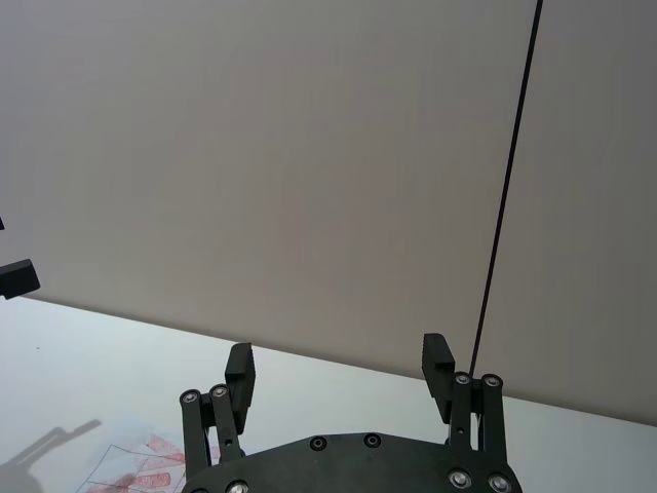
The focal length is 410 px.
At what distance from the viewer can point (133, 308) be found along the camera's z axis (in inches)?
22.30

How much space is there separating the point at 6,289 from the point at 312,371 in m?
0.305

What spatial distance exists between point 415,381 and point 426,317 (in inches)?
3.04

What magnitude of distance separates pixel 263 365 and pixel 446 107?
0.348 metres

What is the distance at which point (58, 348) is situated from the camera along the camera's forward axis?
1.592 ft

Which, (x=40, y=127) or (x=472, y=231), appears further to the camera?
(x=40, y=127)

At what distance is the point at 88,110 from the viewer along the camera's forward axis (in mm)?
498

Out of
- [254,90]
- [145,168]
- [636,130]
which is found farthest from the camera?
[145,168]

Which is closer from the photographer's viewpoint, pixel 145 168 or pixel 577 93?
pixel 577 93

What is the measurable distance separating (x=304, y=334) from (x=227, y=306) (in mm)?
108

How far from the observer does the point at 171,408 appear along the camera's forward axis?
0.413 meters

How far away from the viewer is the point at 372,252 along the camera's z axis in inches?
17.99

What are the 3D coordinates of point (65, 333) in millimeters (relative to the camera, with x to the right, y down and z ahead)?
(-339, 111, 510)

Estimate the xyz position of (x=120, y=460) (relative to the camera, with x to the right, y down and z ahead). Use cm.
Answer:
(-18.9, 19.3, 35.9)

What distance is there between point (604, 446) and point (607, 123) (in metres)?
0.318

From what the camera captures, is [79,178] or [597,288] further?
[79,178]

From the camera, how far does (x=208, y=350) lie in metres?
0.495

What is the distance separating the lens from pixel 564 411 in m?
0.439

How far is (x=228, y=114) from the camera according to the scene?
45.4cm

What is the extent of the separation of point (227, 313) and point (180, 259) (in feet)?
0.308

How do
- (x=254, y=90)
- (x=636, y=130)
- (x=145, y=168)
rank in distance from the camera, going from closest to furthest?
(x=636, y=130) < (x=254, y=90) < (x=145, y=168)

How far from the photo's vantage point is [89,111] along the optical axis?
19.61 inches

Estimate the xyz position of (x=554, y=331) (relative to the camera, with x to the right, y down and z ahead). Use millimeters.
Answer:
(240, 91, 430)
